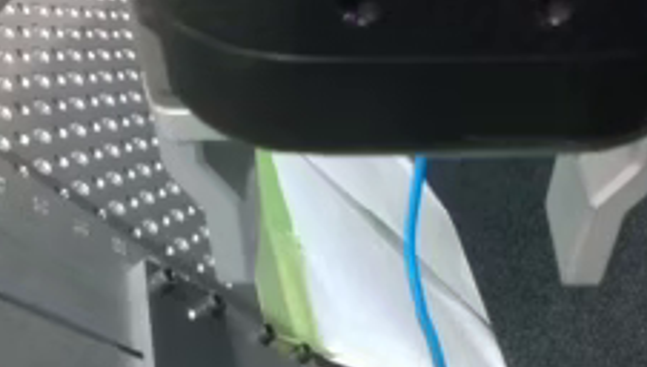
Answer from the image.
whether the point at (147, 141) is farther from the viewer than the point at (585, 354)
No.
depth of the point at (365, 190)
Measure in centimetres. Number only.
73.1
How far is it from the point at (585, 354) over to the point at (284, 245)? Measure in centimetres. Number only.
33.2
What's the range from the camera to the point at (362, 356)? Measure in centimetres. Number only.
50.7
